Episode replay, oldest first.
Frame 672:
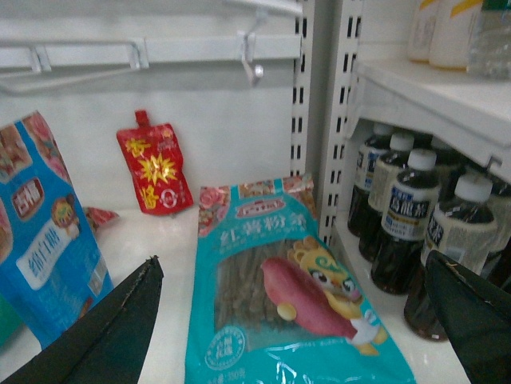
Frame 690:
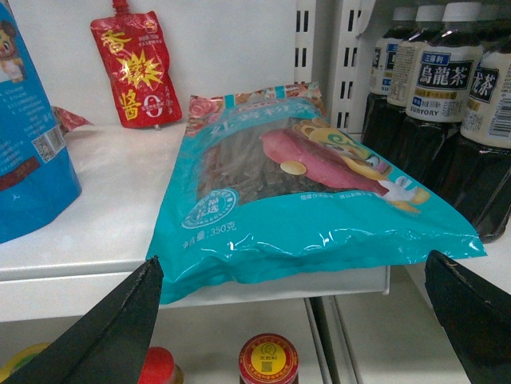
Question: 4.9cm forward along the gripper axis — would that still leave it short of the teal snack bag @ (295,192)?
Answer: yes

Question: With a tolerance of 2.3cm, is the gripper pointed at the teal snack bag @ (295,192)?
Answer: no

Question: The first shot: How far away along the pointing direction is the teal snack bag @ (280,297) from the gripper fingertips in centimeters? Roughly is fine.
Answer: 16

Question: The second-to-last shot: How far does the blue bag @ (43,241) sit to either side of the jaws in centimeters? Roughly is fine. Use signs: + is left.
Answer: +20

